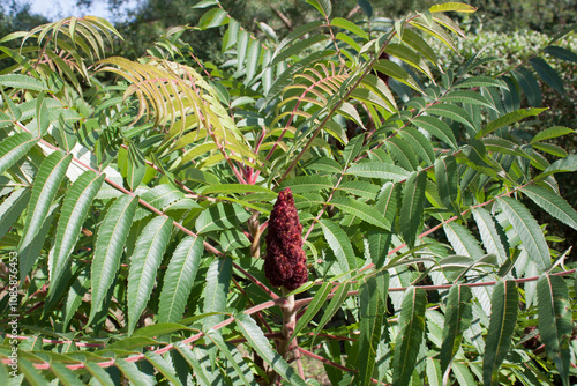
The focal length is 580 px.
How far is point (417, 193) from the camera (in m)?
0.631
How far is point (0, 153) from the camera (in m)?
0.541
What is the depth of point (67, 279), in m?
0.696
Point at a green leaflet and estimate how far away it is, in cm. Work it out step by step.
Position in the image: (110, 249)
Endpoints: (89, 323), (126, 195)
Size in pixels = √((126 - 89)² + (323 - 195)²) = 133 px
Physical size ≈ 12.6 cm
Distance = focal length · physical size / size in pixels = 580 · 12.6 / 133 = 54.9 cm
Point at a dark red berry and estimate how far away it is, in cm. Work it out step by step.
Position in the image: (285, 245)
Endpoints: (284, 190), (286, 288)
Size in pixels = √((286 - 284)² + (288 - 190)²) = 98 px
Physical size ≈ 10.9 cm
Distance = focal length · physical size / size in pixels = 580 · 10.9 / 98 = 64.5 cm
